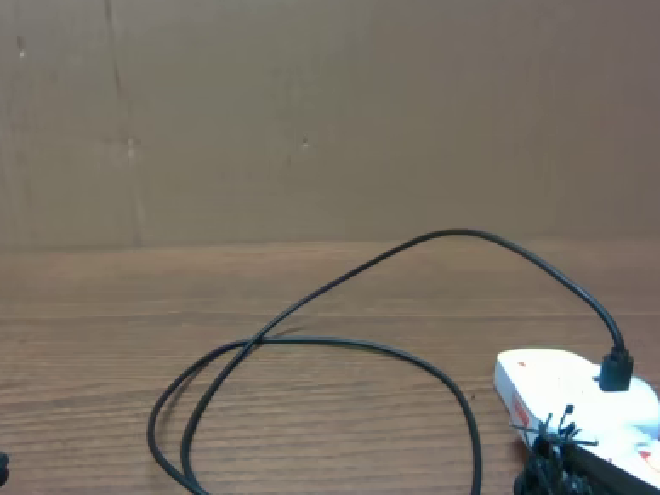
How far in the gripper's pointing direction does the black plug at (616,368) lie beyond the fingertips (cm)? 16.6
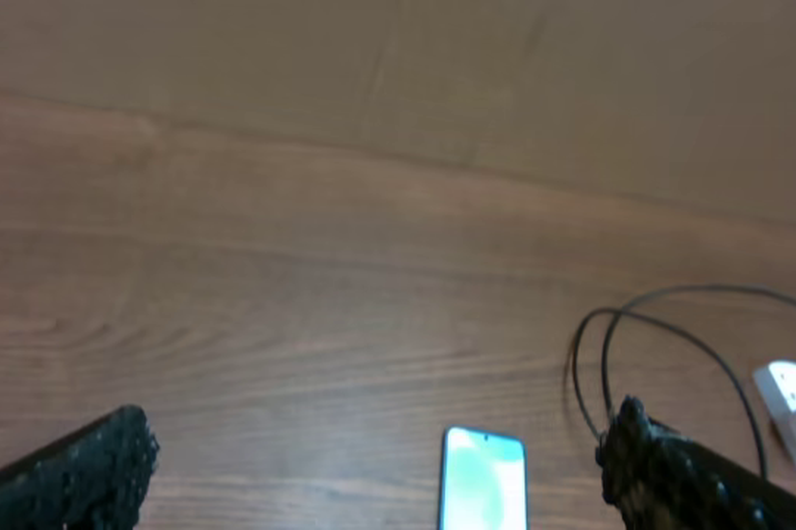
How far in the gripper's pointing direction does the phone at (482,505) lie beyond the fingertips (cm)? 19.6
